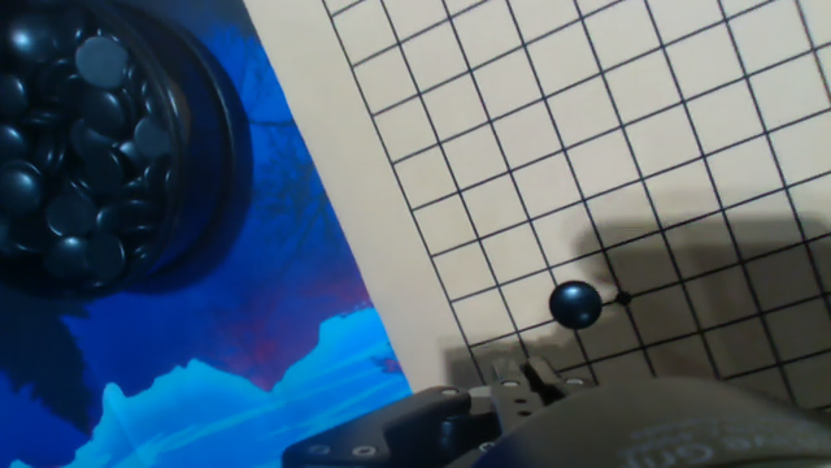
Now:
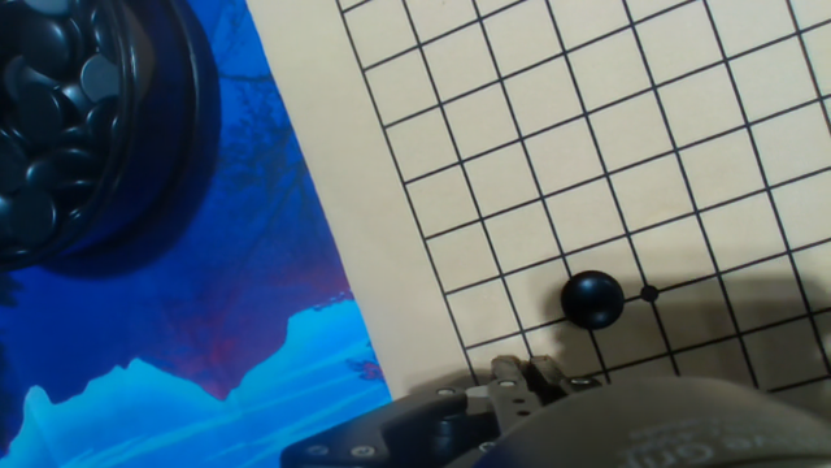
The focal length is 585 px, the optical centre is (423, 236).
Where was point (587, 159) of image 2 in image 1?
[567, 187]
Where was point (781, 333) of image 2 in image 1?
[735, 330]
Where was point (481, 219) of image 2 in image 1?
[478, 239]
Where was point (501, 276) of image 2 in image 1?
[498, 286]
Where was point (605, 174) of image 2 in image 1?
[582, 200]
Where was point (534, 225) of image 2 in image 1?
[523, 243]
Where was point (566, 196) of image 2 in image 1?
[550, 219]
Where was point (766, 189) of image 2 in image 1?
[721, 210]
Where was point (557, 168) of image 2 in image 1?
[542, 195]
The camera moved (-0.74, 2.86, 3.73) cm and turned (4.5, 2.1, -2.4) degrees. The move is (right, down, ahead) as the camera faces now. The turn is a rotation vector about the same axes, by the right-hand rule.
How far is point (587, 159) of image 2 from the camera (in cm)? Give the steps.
Same point in image 1: (567, 187)
Lens distortion: small
Without the rotation = (567, 187) rotated by (-4.5, -2.1, 2.4) degrees = (545, 239)
Disparity in y = 239 - 159 = 80 px
Pixels from centre = 239 - 236 = 3 px
Depth = (focal length * move down - pixels from centre * move ahead) / disparity = (585 * 2.86 - 3 * 3.73) / 80 = (1673.1 - 11.19) / 80 = 1661.91 / 80 = 20.8 cm
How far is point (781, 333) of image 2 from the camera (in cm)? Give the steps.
Same point in image 1: (735, 330)
Lens distortion: small
Without the rotation = (735, 330) rotated by (-4.5, -2.1, 2.4) degrees = (708, 388)
Disparity in x = 708 - 781 = -73 px
Pixels from centre = 708 - 423 = 285 px
Depth = (focal length * move right - pixels from centre * move ahead) / disparity = (585 * (-0.74) - 285 * 3.73) / (-73) = (-432.9 - 1063.05) / (-73) = -1495.95 / (-73) = 20.5 cm
